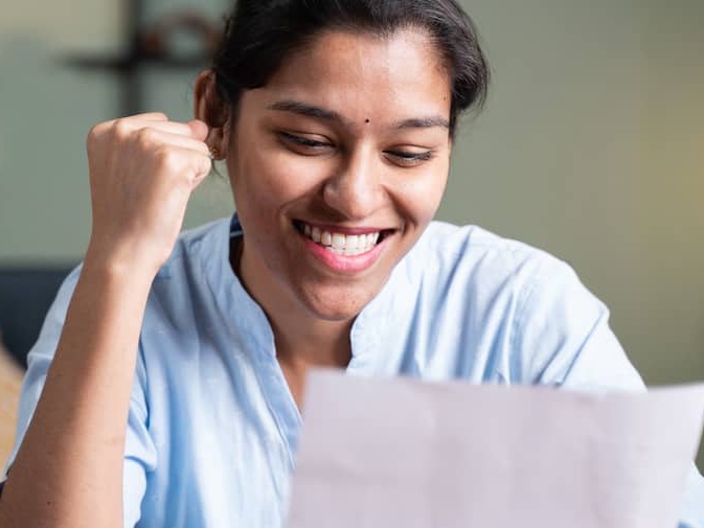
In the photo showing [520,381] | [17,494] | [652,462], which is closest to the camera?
[652,462]

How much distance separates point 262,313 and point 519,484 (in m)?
0.51

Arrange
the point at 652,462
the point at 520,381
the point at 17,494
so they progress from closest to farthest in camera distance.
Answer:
the point at 652,462 < the point at 17,494 < the point at 520,381

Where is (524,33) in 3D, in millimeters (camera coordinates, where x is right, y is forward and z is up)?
(404, 2732, 541)

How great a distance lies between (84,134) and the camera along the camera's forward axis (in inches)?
107

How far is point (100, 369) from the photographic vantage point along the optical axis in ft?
3.22

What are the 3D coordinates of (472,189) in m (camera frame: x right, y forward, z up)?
(0.28, 2.75, 0.18)

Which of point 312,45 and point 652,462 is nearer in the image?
point 652,462

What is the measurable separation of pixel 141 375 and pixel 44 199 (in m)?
1.70

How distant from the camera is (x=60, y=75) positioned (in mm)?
2737

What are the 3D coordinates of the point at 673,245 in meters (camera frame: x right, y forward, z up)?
(0.75, 2.77, 0.04)

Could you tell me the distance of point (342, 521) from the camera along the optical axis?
731mm

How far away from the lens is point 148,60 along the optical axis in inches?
106

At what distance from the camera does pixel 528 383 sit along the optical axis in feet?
3.82

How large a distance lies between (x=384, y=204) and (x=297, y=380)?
0.81 ft

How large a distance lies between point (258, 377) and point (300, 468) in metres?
0.48

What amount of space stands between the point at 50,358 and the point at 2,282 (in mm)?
1019

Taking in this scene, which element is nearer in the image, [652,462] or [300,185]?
[652,462]

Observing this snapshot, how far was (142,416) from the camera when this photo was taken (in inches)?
45.7

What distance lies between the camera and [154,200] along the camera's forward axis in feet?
3.30

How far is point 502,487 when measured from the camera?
29.2 inches

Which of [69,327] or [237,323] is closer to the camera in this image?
[69,327]

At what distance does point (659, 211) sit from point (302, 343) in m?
1.74
